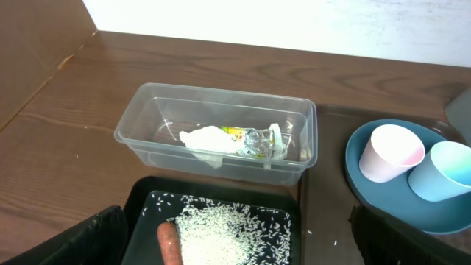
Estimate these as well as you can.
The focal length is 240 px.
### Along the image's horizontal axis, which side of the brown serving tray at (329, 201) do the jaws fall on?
left

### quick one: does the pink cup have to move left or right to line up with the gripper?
left

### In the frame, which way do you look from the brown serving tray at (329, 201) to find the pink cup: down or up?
up

